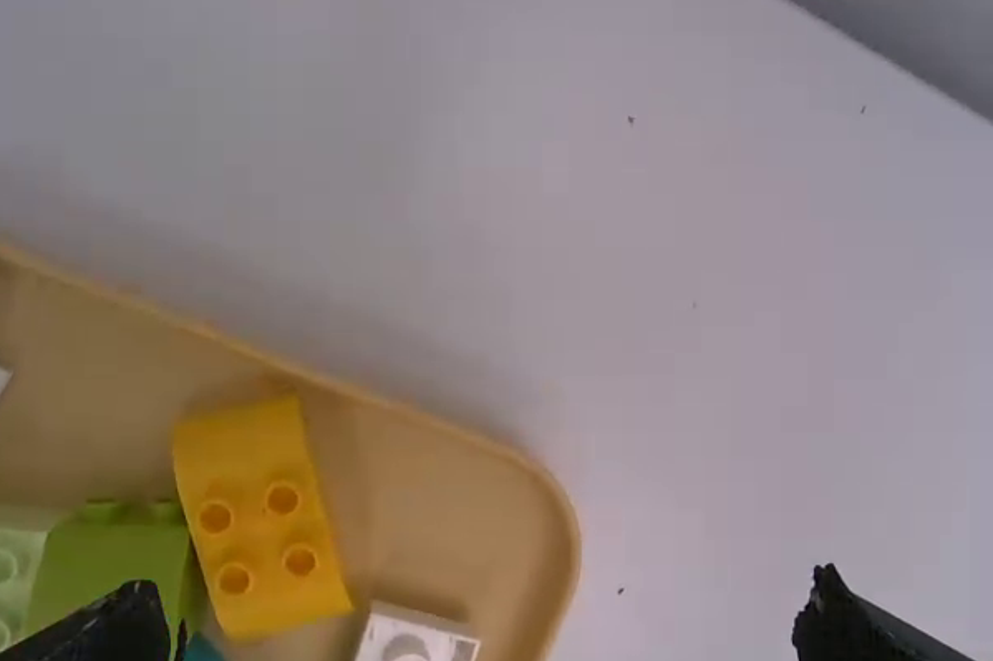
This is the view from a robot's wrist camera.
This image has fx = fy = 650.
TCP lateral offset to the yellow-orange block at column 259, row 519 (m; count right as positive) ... -0.054
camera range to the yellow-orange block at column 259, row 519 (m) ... 0.160
